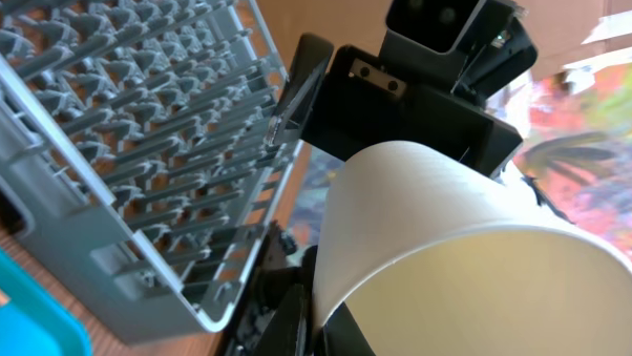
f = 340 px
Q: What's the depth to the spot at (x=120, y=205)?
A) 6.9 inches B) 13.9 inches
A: B) 13.9 inches
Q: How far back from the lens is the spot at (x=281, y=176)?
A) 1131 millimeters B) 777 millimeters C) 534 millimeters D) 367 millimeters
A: C) 534 millimeters
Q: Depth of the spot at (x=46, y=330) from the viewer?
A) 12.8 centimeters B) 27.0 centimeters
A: B) 27.0 centimeters
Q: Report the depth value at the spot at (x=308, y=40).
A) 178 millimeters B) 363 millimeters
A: A) 178 millimeters
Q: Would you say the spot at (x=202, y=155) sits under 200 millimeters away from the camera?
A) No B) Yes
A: A) No
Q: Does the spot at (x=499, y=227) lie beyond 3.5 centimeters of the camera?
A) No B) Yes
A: B) Yes
